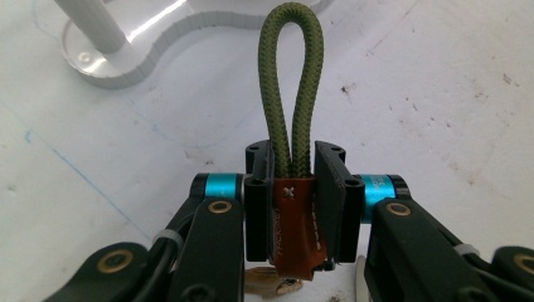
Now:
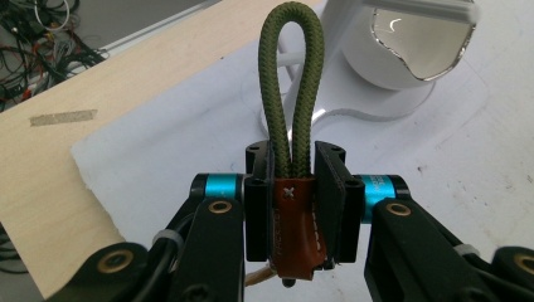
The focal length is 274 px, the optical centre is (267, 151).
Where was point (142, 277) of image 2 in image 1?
on the gripper
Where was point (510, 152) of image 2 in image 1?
[476, 45]
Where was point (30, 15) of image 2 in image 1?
out of view
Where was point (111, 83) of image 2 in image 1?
out of view
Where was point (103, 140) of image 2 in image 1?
out of view
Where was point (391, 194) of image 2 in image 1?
on the gripper
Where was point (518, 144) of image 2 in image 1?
[486, 31]
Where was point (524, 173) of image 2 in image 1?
[498, 71]
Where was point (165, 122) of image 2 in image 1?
out of view
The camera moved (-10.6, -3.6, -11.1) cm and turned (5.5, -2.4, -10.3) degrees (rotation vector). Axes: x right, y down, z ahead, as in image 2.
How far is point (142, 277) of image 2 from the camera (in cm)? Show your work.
Match in image 1: it moves with the camera, so can't triangulate
Estimated depth ≈ 5.4 cm
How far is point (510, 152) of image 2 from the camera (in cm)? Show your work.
Match in image 1: (476, 45)
Lens distortion: small
With the camera's turn undone = (476, 45) rotated by (-5.5, 2.4, 10.3) degrees = (503, 111)
Shift in y = 111 - 152 = -41 px
Pixels from centre = 111 - 151 = -40 px
Depth = (focal length * move down - pixels from centre * move ahead) / shift = (274 * (-3.6) - (-40) * (-11.1)) / (-41) = (-986.4 - 444) / (-41) = -1430.4 / (-41) = 34.9 cm
